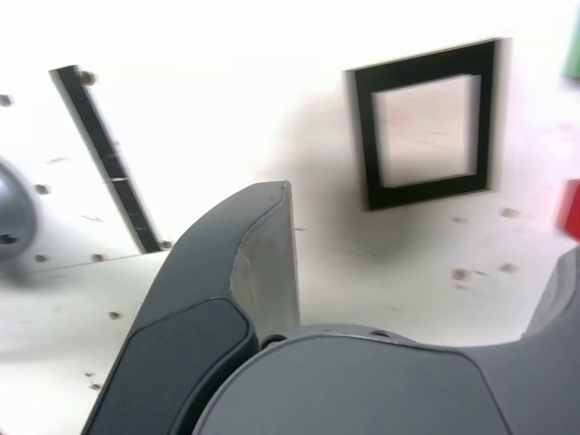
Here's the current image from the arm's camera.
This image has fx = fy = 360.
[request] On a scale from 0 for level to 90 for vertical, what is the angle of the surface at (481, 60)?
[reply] 0 deg
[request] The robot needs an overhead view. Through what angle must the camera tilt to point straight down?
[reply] 29 deg
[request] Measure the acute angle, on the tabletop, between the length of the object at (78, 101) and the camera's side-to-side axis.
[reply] 77 deg
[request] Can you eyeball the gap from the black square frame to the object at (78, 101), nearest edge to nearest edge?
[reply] 6.8 in
